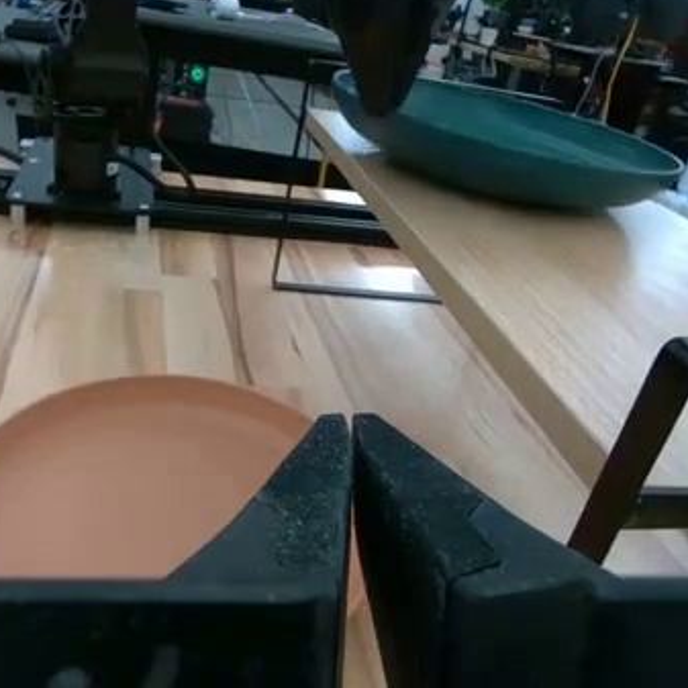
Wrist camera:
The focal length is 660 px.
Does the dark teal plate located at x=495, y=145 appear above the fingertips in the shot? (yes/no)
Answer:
Yes.
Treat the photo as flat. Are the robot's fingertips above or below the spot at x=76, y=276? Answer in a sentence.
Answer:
The robot's fingertips appear below the spot at x=76, y=276 in the photo.
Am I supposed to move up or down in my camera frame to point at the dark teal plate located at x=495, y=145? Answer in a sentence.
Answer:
Going by the hand-eye camera, the hand must shift toward the dark teal plate located at x=495, y=145 up.
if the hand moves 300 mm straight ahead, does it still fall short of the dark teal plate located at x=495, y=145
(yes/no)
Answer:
No.
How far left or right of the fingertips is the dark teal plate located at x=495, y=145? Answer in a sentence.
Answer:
The sideways correction needed to align the end effector with the dark teal plate located at x=495, y=145 is 82 mm to the right.
